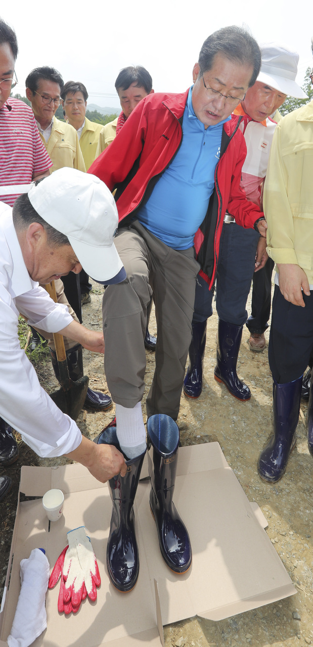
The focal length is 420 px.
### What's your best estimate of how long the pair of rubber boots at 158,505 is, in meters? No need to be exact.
0.5 m

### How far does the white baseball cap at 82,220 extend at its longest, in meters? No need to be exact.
0.3 m

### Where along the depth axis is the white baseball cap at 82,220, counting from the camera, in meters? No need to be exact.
0.9 m

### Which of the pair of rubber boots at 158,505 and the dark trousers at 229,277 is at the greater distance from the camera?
the dark trousers

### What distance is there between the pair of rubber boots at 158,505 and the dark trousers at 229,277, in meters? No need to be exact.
0.9 m

